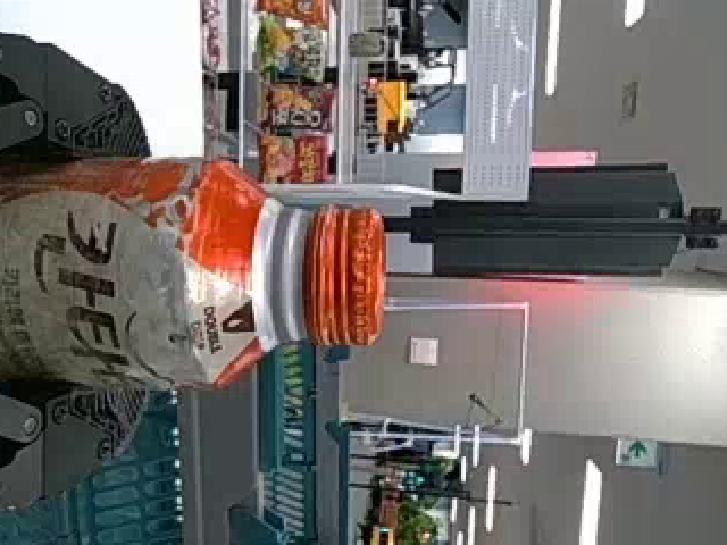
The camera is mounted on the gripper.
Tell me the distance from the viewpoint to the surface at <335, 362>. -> about 22.4 inches
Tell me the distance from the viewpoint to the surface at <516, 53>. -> about 57.3 inches
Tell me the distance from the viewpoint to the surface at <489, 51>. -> about 57.6 inches
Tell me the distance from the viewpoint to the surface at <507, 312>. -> about 89.9 inches
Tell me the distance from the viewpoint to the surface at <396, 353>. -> about 93.5 inches
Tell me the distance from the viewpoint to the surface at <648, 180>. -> about 60.6 inches
